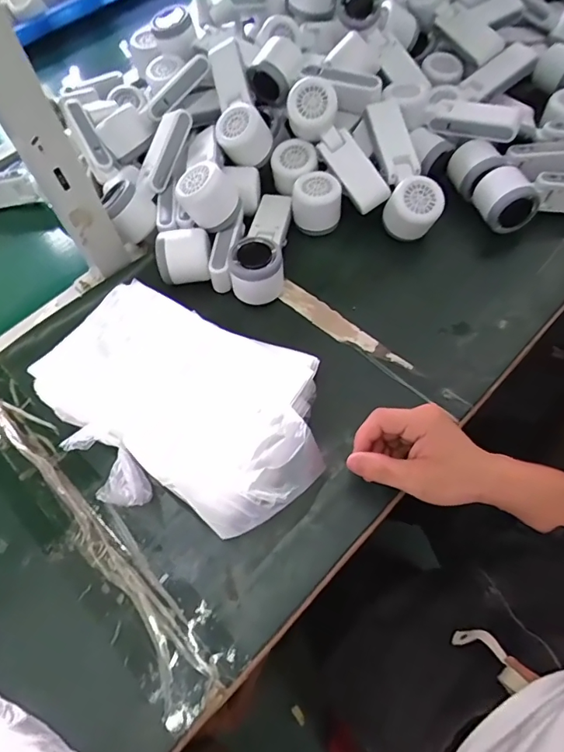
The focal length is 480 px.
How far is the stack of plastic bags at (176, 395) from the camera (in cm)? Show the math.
Opposite edges: (39, 359), (317, 479)
Actual span: about 28.1 cm
Span in pixels = sqrt((317 - 39)^2 + (479 - 359)^2) = 303 px
Depth = focal length * actual span / span in pixels = 480 * 28.1 / 303 = 44.5 cm
